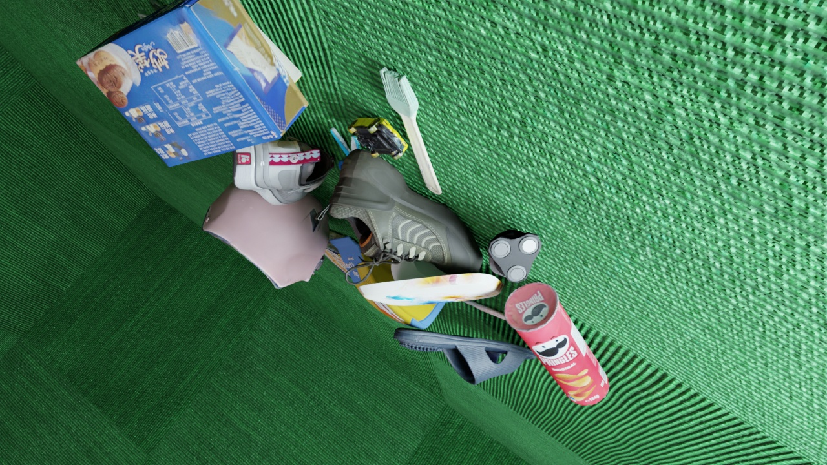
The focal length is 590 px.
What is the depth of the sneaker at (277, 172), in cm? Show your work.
Edges: (233, 164), (333, 164)
Real size parallel to the image plane ≈ 15.4 cm
Size in the image = 333 - 233 = 100 px
Distance = focal length × real size / size in the image = 590 × 15.4 / 100 = 90.9 cm
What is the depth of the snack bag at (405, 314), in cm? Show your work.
Edges: (331, 238), (432, 322)
Real size parallel to the image plane ≈ 23.3 cm
Size in the image = √((432 - 331)² + (322 - 238)²) = 131 px
Distance = focal length × real size / size in the image = 590 × 23.3 / 131 = 104.9 cm
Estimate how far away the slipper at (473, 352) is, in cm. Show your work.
Edges: (393, 336), (535, 357)
Real size parallel to the image plane ≈ 25.2 cm
Size in the image = √((535 - 393)² + (357 - 336)²) = 144 px
Distance = focal length × real size / size in the image = 590 × 25.2 / 144 = 103.2 cm
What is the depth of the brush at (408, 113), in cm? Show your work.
Edges: (383, 68), (441, 194)
Real size parallel to the image plane ≈ 15.2 cm
Size in the image = √((441 - 383)² + (194 - 68)²) = 139 px
Distance = focal length × real size / size in the image = 590 × 15.2 / 139 = 64.5 cm
